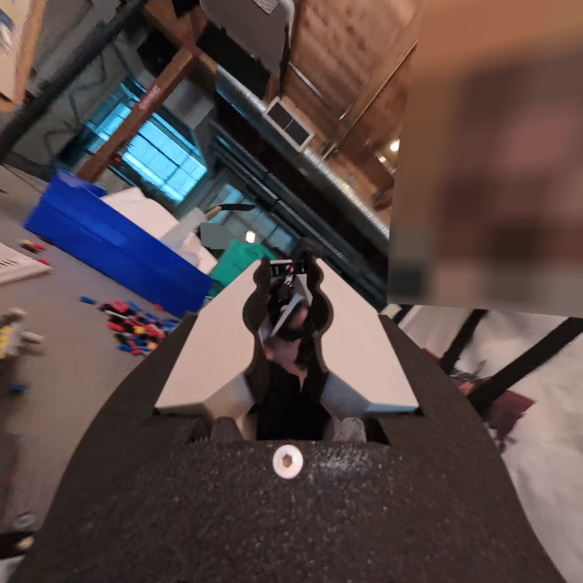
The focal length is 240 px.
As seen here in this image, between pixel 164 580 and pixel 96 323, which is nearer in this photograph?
pixel 164 580

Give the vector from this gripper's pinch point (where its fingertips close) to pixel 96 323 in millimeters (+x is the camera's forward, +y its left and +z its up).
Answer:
(132, 226, -52)

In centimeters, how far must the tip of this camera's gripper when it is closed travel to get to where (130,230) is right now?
38.1

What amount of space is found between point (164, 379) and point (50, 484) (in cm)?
13.8

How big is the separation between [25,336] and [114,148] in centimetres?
458.2

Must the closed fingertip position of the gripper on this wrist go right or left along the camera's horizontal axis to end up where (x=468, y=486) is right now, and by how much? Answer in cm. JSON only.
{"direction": "right", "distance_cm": 3.6}

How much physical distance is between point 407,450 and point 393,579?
0.074 ft

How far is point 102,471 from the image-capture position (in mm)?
51

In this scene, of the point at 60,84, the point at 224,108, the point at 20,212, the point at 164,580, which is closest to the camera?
the point at 164,580

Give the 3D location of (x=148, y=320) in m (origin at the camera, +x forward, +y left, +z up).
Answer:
(0.372, 0.218, -0.044)

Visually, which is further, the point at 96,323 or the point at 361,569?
the point at 96,323

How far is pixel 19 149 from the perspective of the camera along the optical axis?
12.545 ft

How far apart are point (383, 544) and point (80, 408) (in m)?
0.228

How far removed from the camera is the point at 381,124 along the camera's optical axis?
10.517 feet

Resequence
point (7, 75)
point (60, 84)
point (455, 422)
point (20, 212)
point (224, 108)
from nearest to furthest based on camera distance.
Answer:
1. point (455, 422)
2. point (7, 75)
3. point (20, 212)
4. point (60, 84)
5. point (224, 108)

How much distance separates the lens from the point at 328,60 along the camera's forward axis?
2.925 metres

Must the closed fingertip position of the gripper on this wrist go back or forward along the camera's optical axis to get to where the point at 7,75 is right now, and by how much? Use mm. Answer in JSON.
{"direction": "forward", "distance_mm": 176}

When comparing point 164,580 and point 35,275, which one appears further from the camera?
point 35,275

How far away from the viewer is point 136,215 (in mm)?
541

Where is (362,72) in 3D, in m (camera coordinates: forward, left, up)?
(2.788, -0.812, 2.494)

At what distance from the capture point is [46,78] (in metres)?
3.510

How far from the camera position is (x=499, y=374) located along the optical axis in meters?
0.208

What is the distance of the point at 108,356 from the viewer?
0.252m

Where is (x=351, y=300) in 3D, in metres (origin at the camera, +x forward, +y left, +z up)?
(0.103, -0.025, -0.004)

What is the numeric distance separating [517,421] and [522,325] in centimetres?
10.0

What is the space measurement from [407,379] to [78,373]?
25.8 cm

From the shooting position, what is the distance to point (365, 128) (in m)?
3.397
